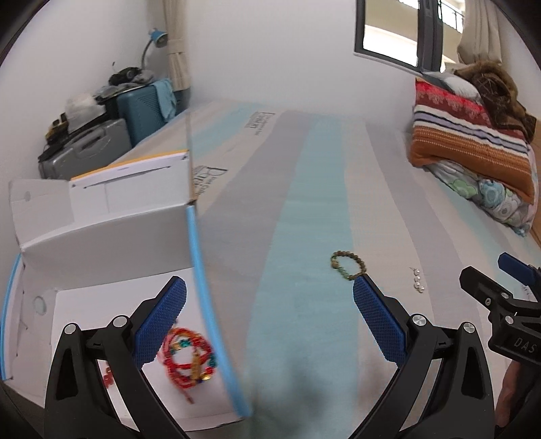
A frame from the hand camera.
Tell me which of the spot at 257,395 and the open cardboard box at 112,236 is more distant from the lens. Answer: The open cardboard box at 112,236.
